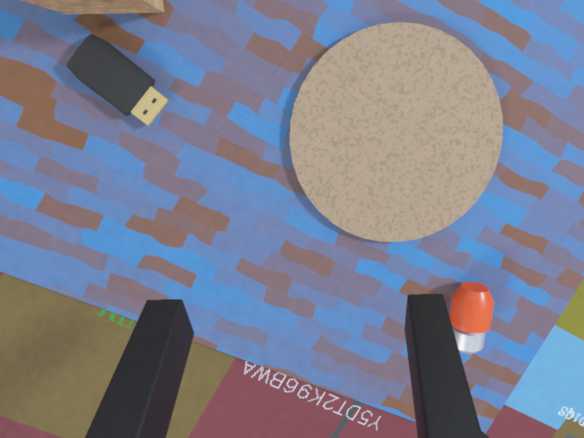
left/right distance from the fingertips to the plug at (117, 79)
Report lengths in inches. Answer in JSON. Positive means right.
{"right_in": -3.1}

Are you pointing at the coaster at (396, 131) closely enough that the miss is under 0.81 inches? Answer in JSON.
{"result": false}

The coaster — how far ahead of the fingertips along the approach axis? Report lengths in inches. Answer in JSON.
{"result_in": 4.4}

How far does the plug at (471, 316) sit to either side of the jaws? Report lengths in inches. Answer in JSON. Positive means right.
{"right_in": 2.9}

